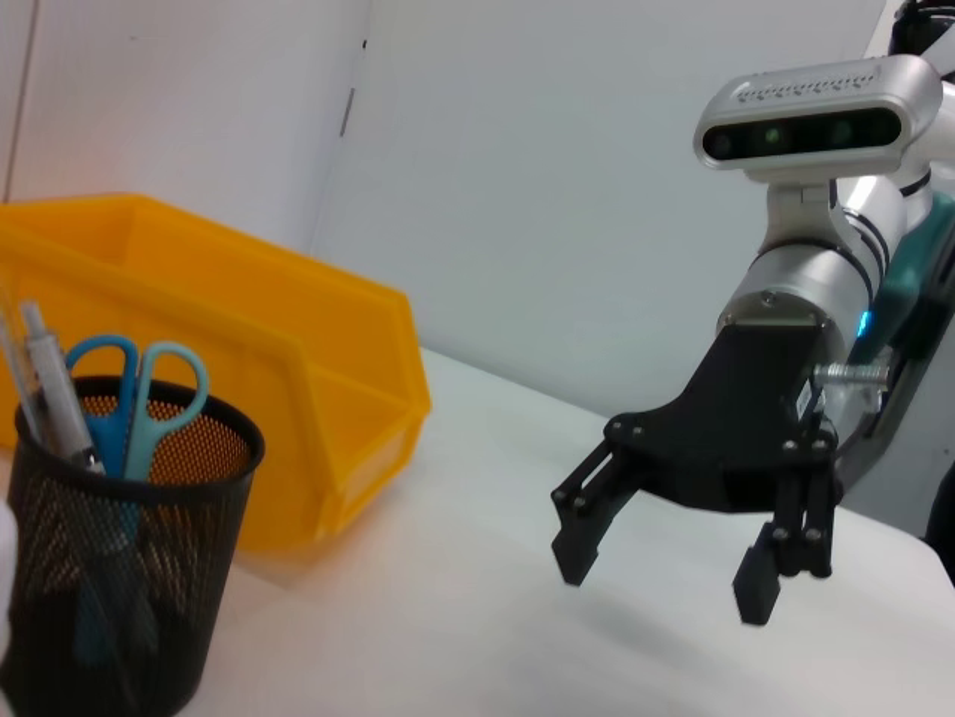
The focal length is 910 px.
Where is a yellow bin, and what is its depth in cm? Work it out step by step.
Location: (330, 335)
Opposite edges: (116, 196), (382, 487)
Apparent size = sqrt((382 - 116)**2 + (487 - 196)**2) = 394 px
Physical size ~ 23.5 cm
Depth = focal length * physical size / apparent size = 910 * 23.5 / 394 = 54.3 cm
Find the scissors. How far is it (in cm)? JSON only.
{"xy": [127, 436], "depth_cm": 33.3}
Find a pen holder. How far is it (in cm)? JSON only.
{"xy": [124, 560], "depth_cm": 30.0}
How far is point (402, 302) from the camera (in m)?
0.520
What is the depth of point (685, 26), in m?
0.740
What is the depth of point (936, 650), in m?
0.572
